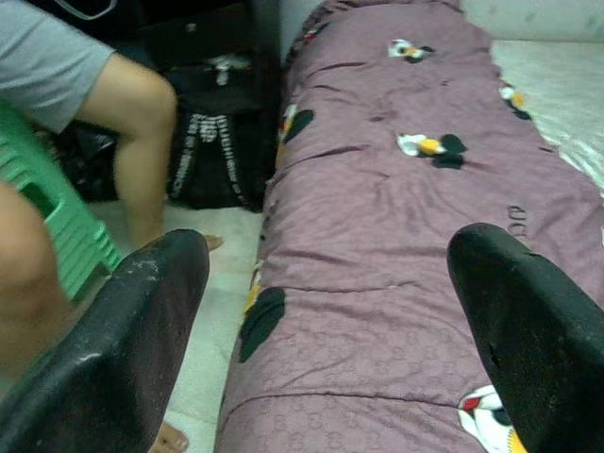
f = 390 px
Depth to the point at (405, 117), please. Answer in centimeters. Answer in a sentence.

The point at (405, 117) lies at roughly 78.9 cm from the camera.

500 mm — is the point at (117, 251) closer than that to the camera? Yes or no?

no

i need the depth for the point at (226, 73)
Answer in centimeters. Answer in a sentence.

From the lens, the point at (226, 73) is about 105.9 cm away.

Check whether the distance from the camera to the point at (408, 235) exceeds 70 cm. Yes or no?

no

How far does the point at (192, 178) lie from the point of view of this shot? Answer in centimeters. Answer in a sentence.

In this image, the depth of the point at (192, 178) is roughly 113.3 cm.

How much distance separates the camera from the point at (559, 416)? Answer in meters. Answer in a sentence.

The depth of the point at (559, 416) is 0.062 m.

